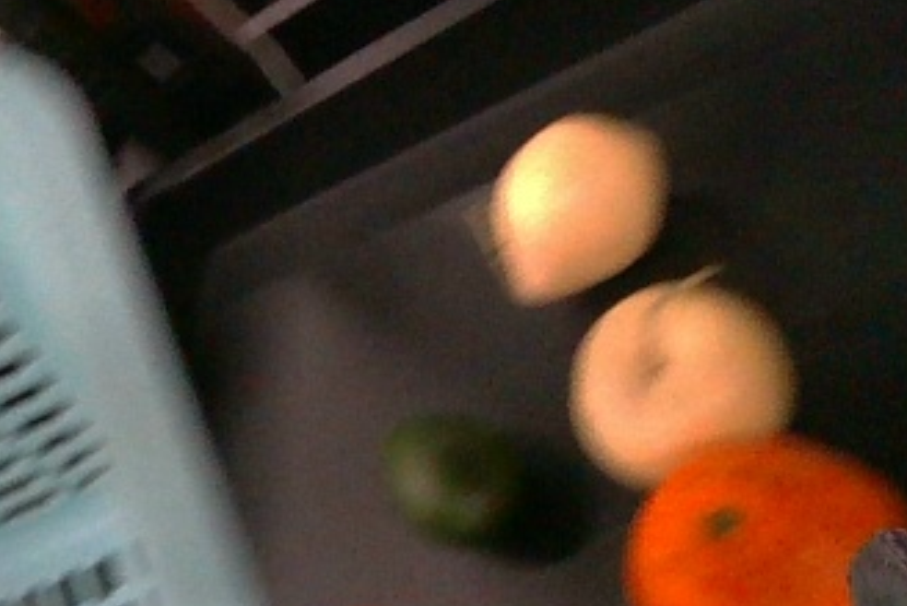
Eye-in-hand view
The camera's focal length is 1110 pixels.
the larger orange @ 742,546 left or right of hand	Right
the larger orange @ 742,546 distance from lens	0.357 metres
